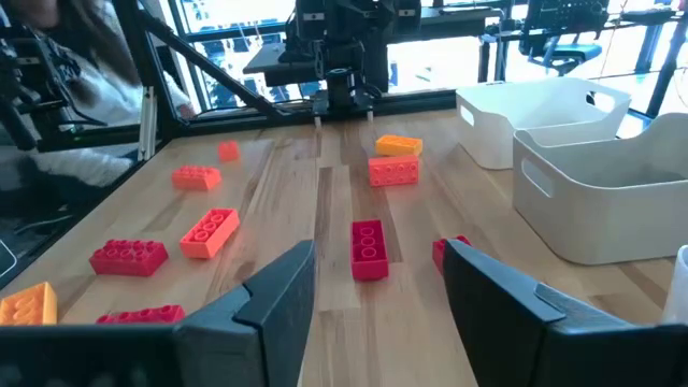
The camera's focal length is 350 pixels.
Wrist camera view: which way, up or down, to aim the gripper at the orange block at [29, 306]?
down
What side-to-side motion aligns the claw with the red block at [127, 257]?
left by 9.1 inches
depth from camera for the red block at [127, 257]
13.5 inches
Which one, up or down in the camera frame, makes the tool point straight at the red block at [127, 257]?
down
How far past the fingertips, in the pointing direction, is the white bin at [600, 189]?
5.7 inches
How far sideways must you move the gripper to be aligned with the white bin at [600, 189]?
right by 6.9 inches
which way to nudge the arm for the yellow-orange block at [392, 145], left or right
right
how far left-right is the orange block at [29, 306] relative to the hand
left by 10.9 inches
